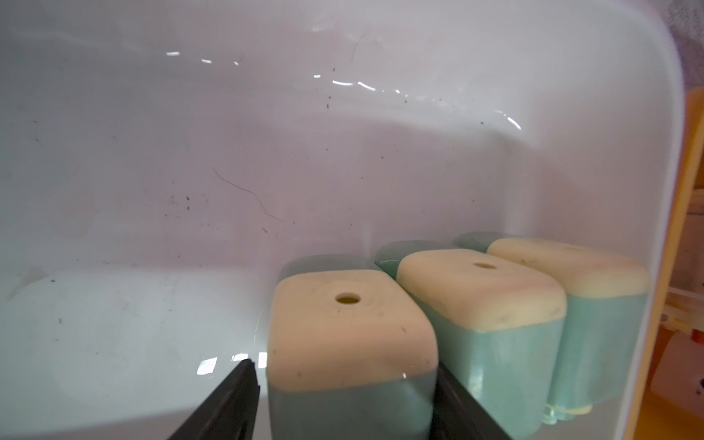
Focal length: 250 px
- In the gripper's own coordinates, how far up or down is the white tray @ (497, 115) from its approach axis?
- 7.7 cm up
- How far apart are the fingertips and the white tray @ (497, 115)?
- ~17.1 cm
